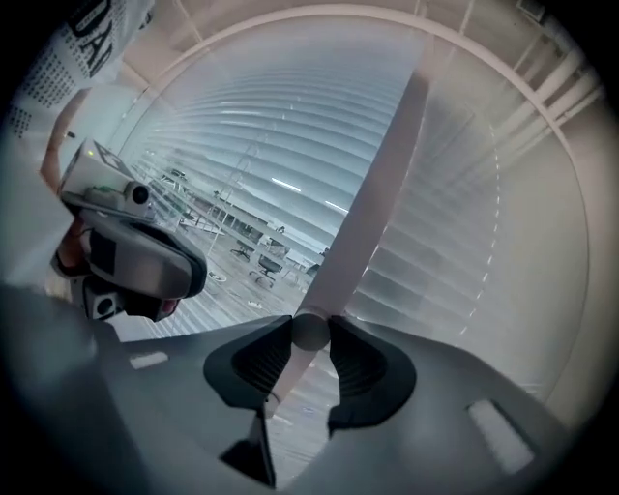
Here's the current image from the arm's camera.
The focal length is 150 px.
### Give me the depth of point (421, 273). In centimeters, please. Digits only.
13.3

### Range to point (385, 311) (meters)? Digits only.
0.137

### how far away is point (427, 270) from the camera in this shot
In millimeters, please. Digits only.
132

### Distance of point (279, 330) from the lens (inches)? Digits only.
3.2

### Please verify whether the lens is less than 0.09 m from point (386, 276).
No

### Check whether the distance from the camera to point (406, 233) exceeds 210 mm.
No

